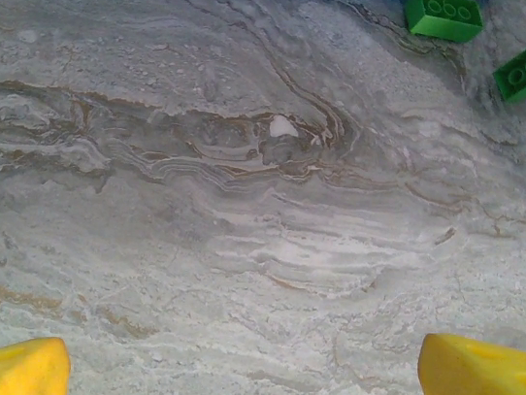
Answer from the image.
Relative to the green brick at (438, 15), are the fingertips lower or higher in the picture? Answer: Lower
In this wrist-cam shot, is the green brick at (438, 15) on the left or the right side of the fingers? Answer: Right
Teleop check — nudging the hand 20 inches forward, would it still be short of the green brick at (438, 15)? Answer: No
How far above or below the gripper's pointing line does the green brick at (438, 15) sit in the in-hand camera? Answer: 3.5 inches up
